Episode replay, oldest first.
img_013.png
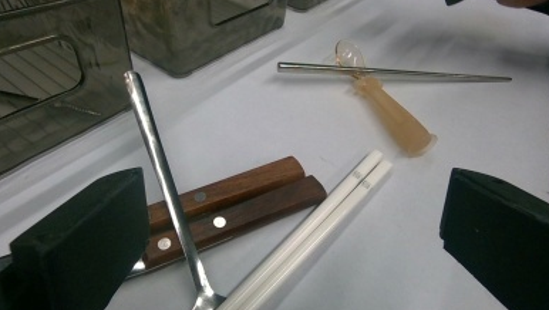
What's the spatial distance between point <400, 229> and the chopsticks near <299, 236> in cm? 5.7 cm
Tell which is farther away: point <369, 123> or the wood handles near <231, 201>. Point <369, 123>
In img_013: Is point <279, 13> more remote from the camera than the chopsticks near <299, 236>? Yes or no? Yes
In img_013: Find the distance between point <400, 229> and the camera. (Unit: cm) 16.7 cm
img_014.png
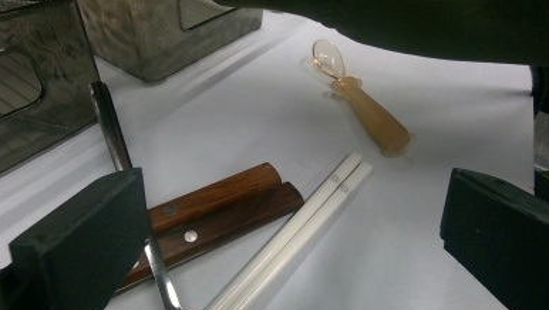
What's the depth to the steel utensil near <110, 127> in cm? 15.7 cm
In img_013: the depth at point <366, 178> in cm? 18.7 cm
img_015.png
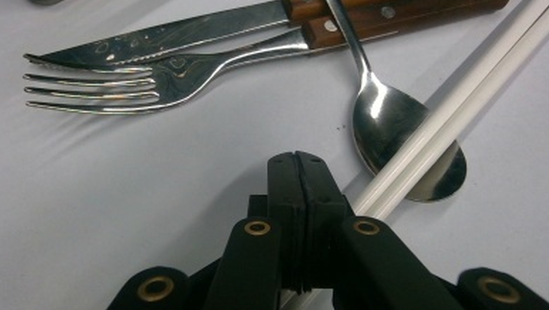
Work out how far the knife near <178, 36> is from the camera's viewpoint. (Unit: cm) 12.7 cm
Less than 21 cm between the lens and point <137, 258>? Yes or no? Yes
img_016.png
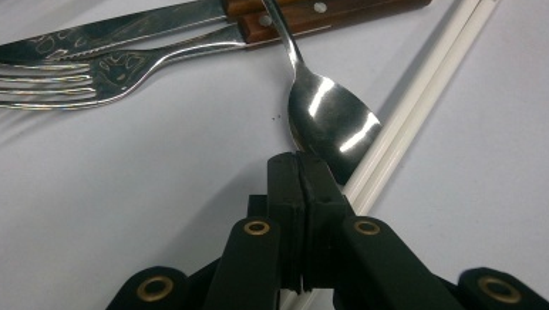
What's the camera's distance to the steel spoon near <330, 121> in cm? 11.0 cm
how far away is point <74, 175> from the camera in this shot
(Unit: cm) 10.8 cm
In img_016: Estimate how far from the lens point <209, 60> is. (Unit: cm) 13.2 cm
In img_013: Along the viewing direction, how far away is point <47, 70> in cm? 21.4 cm
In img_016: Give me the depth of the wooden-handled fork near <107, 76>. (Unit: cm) 12.1 cm
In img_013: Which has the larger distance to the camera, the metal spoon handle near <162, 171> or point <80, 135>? Point <80, 135>
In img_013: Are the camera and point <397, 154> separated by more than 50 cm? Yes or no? No
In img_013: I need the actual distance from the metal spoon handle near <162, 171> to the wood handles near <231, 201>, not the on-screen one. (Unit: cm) 3.7 cm
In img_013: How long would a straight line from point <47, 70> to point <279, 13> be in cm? 20.6 cm
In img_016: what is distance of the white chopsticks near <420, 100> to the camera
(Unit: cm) 13.4 cm
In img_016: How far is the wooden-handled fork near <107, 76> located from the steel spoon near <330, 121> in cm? 9.0 cm
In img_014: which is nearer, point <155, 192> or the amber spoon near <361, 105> Point <155, 192>
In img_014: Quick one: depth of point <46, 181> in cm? 15.9 cm
